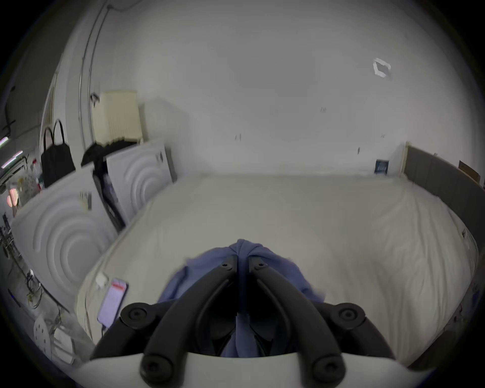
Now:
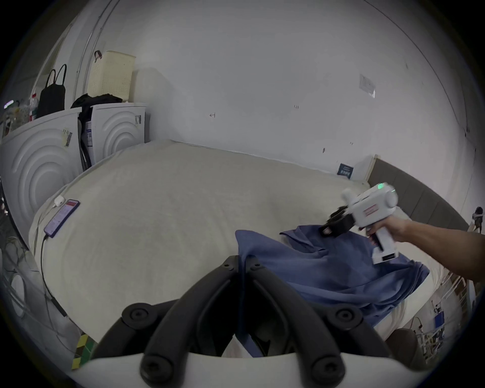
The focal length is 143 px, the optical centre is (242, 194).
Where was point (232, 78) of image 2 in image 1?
[249, 93]
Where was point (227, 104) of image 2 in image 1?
[251, 123]
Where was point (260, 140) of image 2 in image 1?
[293, 154]
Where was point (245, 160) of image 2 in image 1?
[288, 184]
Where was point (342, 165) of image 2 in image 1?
[377, 161]
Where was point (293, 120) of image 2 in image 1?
[323, 125]
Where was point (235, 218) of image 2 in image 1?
[311, 277]
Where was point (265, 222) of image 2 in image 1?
[339, 272]
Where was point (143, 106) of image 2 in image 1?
[161, 143]
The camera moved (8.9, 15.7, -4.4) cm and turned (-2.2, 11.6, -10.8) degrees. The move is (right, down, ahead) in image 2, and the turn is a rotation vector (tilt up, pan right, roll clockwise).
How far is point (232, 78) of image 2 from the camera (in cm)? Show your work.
Same point in image 1: (249, 93)
Lens distortion: too large to triangulate
Depth by eye ≈ 88.7 cm
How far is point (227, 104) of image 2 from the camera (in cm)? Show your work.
Same point in image 1: (251, 123)
Lens distortion: too large to triangulate
Depth by eye ≈ 99.5 cm
